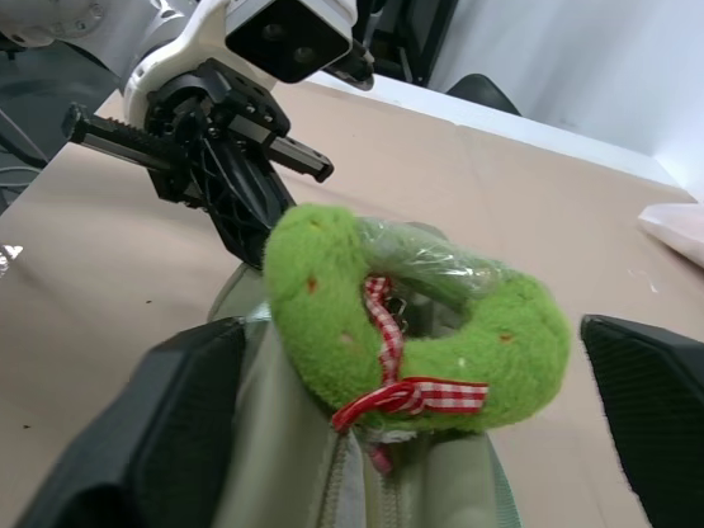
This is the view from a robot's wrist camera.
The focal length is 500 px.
A grasp on the small lime-green fuzzy plush keychain at 504,359 requires a jaw opening of about 4.0 centimeters.
The object referred to as the small lime-green fuzzy plush keychain at 504,359 is roughly 6.2 centimeters long.
The depth at the small lime-green fuzzy plush keychain at 504,359 is 10.0 centimeters.
By my estimate, the red checked ribbon at 416,394 is 9.5 centimeters from the camera.
